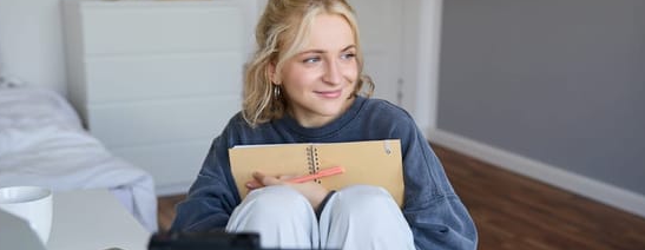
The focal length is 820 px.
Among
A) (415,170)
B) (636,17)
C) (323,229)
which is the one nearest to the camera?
(323,229)

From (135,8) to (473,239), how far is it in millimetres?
2354

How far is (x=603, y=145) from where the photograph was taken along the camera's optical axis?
11.4 feet

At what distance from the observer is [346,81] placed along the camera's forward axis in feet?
4.55

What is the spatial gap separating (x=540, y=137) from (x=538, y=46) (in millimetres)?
420

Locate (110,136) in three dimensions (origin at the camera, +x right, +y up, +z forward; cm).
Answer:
(-87, -5, 337)

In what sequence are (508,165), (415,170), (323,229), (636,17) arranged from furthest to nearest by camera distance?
(508,165)
(636,17)
(415,170)
(323,229)

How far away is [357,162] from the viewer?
4.22 feet

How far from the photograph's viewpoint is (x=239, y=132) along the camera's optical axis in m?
1.44

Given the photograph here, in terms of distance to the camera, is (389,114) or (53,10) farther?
(53,10)

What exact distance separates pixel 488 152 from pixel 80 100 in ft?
6.49

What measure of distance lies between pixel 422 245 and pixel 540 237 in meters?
1.96

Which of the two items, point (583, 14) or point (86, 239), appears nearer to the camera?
point (86, 239)

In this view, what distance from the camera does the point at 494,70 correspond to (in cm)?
402

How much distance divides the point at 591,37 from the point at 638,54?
0.25m

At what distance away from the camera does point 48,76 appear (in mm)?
3628

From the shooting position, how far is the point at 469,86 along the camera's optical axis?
423 cm

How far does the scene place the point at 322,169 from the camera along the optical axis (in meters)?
1.28

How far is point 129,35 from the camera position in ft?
10.9

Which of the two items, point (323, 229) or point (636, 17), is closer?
point (323, 229)

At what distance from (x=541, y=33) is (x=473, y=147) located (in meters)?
0.77

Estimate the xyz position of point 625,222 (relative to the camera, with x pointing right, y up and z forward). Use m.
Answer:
(1.19, -0.38, 3.23)

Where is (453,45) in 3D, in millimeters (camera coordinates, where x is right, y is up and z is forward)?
(687, 417, 4312)
